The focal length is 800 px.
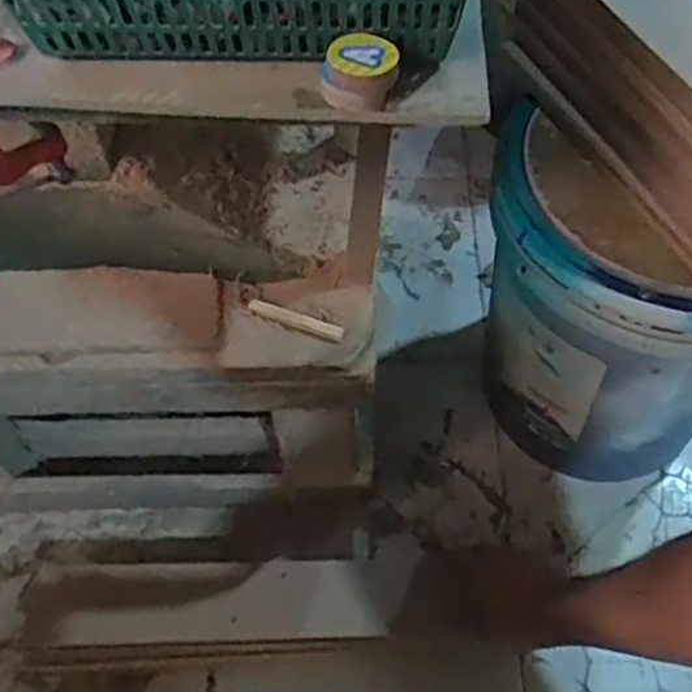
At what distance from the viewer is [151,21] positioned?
13.90 inches

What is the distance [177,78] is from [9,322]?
0.322 meters

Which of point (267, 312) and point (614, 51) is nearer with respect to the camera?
point (614, 51)

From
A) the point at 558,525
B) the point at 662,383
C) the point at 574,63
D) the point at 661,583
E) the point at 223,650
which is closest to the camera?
the point at 661,583

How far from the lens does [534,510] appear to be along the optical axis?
2.926ft

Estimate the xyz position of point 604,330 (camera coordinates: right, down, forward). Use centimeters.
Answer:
(20.5, -1.2, 62.0)

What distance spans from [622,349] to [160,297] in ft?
1.202

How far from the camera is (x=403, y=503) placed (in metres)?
0.901

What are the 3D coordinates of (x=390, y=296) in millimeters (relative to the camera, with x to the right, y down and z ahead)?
(59, -66, 1043)

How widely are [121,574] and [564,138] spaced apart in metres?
0.567

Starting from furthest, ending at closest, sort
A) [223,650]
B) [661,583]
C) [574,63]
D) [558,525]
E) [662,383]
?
1. [558,525]
2. [223,650]
3. [662,383]
4. [574,63]
5. [661,583]

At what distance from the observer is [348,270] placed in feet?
2.106

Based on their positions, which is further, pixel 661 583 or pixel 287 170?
pixel 287 170

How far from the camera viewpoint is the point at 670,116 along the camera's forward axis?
0.529 metres

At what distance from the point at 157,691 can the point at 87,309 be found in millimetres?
410

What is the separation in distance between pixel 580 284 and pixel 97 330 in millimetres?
364

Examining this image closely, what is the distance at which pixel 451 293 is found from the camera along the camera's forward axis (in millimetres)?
1049

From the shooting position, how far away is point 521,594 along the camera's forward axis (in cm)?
67.9

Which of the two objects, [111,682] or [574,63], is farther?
[111,682]

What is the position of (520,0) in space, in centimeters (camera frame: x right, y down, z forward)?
(15.1, -30.0, 65.5)

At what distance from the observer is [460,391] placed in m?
0.970

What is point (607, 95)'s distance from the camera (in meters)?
0.592

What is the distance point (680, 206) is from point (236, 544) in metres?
0.578
